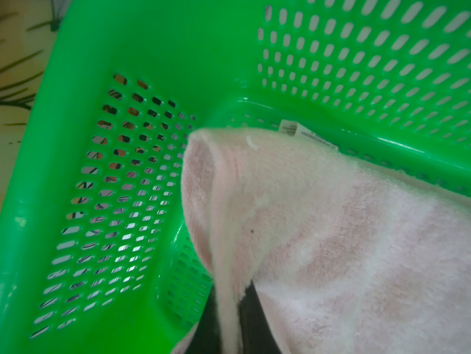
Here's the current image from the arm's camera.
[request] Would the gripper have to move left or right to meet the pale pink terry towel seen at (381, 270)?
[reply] Right.
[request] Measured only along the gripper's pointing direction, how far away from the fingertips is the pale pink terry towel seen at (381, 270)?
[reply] 18 mm.
